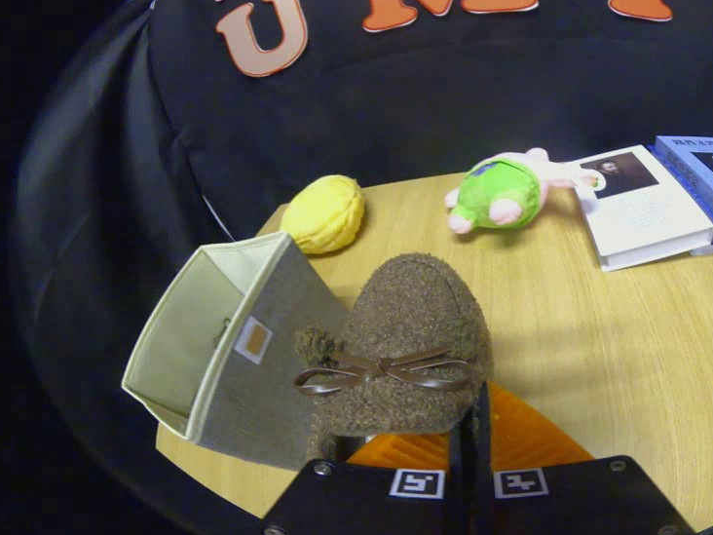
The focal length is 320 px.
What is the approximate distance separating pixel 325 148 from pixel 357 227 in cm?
35.8

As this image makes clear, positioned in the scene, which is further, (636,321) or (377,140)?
(377,140)

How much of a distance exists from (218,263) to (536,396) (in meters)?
0.45

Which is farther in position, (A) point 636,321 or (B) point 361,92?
(B) point 361,92

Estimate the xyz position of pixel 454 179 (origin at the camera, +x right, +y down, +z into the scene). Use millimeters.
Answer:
(197, -213, 624)

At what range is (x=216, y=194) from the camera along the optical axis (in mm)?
1040

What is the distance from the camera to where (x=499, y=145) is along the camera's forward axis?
0.61 metres

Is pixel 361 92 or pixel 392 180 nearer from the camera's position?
pixel 361 92

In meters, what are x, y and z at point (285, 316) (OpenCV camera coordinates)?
(-0.074, 0.055, 0.320)

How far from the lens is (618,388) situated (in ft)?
0.69

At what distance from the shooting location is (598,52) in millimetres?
345

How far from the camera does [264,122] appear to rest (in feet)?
2.59

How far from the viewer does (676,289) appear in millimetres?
234

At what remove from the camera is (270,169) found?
90.9 cm

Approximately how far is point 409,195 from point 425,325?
545 mm

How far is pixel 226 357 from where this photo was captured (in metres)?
0.24

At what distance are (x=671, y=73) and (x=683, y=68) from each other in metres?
0.04
